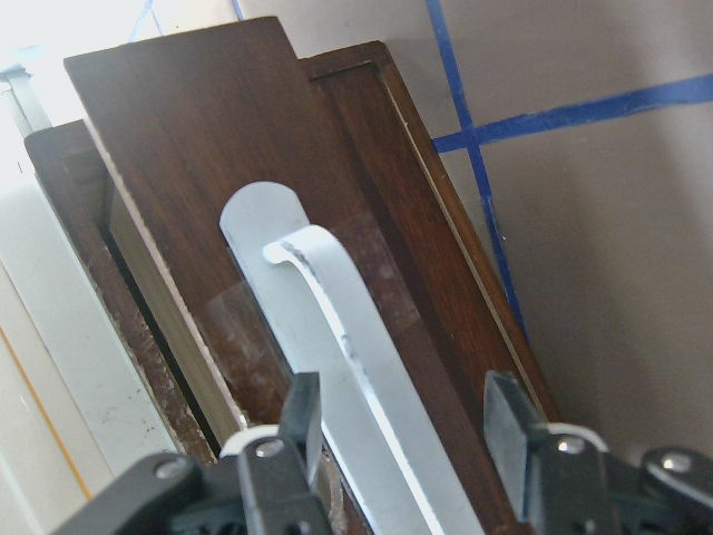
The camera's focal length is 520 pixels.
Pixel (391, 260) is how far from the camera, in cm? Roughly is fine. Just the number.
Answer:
20
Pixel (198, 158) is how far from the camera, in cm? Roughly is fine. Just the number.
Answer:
17
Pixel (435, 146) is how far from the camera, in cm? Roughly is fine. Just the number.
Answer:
32
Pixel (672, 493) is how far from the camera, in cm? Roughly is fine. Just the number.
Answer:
9
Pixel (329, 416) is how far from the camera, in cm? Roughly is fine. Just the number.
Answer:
12
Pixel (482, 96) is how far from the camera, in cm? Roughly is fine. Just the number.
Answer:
28
